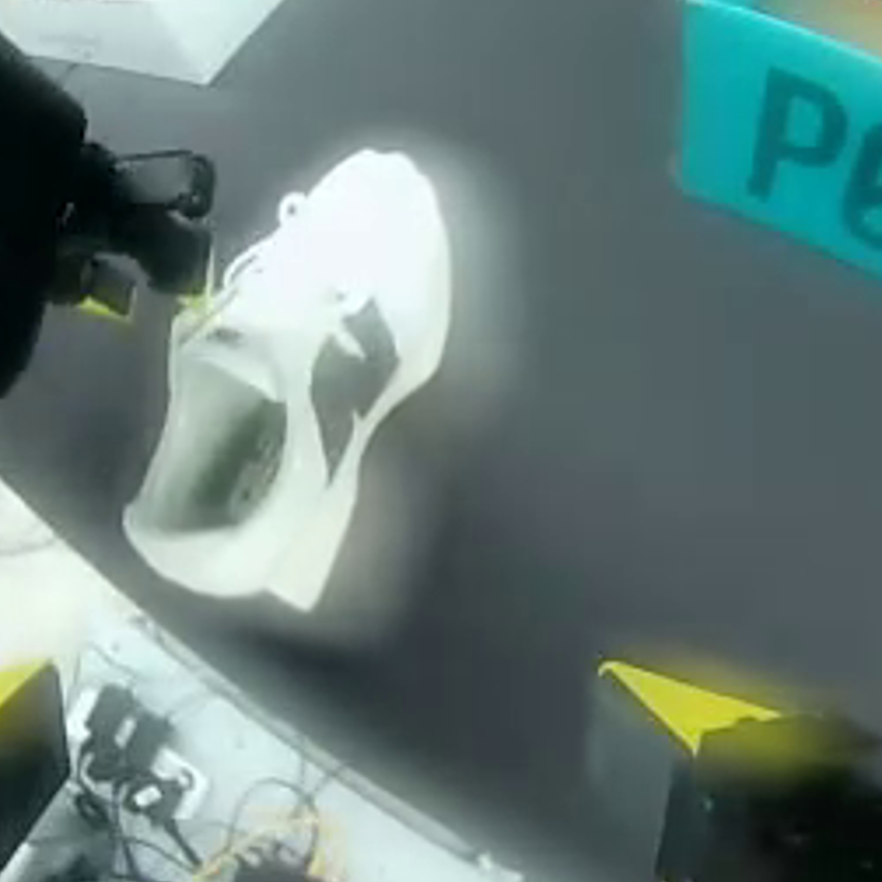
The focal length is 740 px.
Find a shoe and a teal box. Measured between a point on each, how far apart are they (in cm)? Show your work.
Shoe: at (327, 320), depth ≈ 35.2 cm
Teal box: at (869, 169), depth ≈ 29.9 cm
Gap across the image ≈ 29.6 cm
Depth gap = 35.2 - 29.9 = 5.3 cm
Distance = √(gap across the image² + depth gap²) = √(29.6² + 5.3²) = 30.1 cm
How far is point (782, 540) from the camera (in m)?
0.33
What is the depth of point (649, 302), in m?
0.41
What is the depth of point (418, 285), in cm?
38.6
